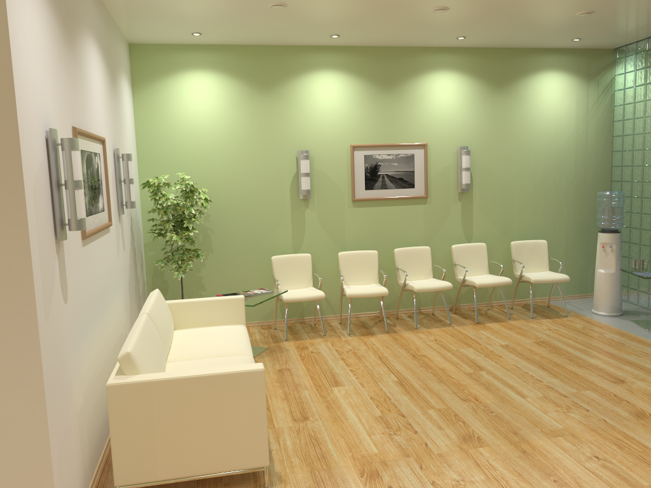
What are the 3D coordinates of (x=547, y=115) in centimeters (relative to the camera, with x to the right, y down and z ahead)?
(291, -168, 741)

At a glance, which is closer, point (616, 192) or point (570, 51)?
point (616, 192)

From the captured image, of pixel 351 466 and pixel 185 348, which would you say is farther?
pixel 185 348

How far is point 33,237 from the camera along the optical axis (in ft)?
8.45

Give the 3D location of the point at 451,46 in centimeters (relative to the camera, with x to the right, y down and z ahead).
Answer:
(157, -246, 702)

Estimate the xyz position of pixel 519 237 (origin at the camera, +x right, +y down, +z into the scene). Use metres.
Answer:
(2.59, -0.09, 7.53)

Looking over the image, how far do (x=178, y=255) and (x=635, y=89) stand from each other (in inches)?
236

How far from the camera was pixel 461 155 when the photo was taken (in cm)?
712

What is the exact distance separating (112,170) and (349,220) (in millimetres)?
3101

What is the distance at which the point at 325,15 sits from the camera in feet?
17.8

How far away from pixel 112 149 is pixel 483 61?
472 cm

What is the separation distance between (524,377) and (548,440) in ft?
3.93

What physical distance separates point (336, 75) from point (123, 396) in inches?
190

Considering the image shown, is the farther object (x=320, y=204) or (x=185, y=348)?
(x=320, y=204)

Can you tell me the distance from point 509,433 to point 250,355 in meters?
1.95

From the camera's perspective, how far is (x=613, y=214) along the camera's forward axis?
6.72m

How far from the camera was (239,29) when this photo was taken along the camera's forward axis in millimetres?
5852

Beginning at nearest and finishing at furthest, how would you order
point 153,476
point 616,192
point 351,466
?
point 153,476
point 351,466
point 616,192

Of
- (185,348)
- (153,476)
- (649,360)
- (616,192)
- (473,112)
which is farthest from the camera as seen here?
(473,112)

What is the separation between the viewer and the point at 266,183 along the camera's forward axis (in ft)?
22.2

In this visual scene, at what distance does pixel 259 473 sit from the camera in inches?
139

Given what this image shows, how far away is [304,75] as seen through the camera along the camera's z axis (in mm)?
6719

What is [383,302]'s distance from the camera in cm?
725
